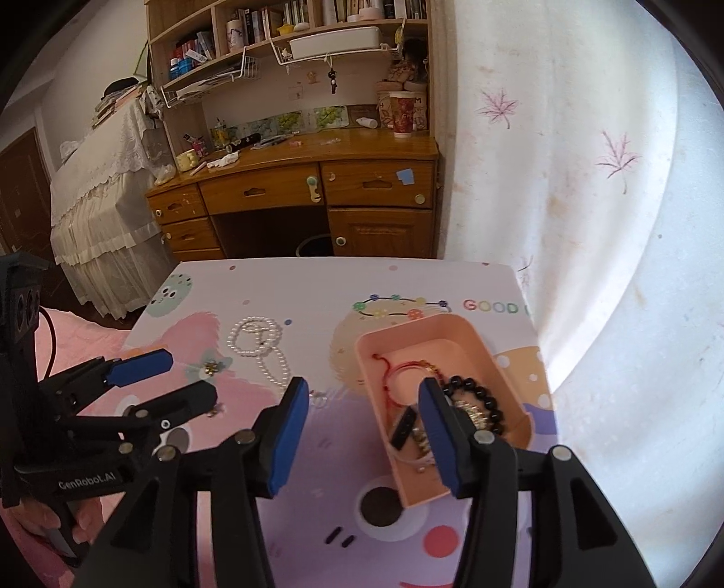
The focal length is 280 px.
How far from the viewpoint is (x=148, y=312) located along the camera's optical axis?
1.359 feet

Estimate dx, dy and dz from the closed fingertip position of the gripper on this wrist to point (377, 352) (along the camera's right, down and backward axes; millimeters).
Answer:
(14, 10, -183)

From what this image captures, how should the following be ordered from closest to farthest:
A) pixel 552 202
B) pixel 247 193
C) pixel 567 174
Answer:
pixel 567 174, pixel 552 202, pixel 247 193

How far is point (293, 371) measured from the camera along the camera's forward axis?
31.6 centimetres

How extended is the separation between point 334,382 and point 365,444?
0.262ft

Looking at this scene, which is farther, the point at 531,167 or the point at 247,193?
the point at 247,193

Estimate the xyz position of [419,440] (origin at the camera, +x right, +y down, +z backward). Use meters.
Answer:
(0.054, 0.124, -0.243)

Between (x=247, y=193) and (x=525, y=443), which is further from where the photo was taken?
(x=247, y=193)

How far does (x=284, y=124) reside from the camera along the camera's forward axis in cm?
108.4

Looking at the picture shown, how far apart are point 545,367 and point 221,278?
1.735 feet

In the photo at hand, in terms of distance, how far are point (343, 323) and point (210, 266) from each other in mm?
322

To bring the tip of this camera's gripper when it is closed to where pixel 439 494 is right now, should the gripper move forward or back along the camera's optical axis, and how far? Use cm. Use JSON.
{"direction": "forward", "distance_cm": 4.3}

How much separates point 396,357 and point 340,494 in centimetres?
16.3

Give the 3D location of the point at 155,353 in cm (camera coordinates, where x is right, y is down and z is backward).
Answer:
(-15.9, 3.2, -16.7)

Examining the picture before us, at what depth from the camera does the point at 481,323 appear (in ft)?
1.119

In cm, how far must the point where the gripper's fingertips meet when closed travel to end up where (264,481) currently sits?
7.5

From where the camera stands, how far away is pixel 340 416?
0.901ft

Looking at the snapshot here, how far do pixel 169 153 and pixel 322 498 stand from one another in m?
1.503

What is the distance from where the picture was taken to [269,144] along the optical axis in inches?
36.04

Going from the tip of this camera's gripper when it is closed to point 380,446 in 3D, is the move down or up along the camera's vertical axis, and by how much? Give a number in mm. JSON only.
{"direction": "down", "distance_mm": 95}

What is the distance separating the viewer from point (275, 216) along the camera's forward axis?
1.220 meters

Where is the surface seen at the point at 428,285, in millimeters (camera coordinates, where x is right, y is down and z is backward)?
(95, -39, -398)

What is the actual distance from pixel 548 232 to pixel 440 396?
26.3 cm

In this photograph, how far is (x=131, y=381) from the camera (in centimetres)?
14.9

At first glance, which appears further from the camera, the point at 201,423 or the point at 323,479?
the point at 201,423

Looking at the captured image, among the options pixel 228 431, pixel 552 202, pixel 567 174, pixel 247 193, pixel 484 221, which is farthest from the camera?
pixel 247 193

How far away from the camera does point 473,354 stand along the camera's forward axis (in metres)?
0.289
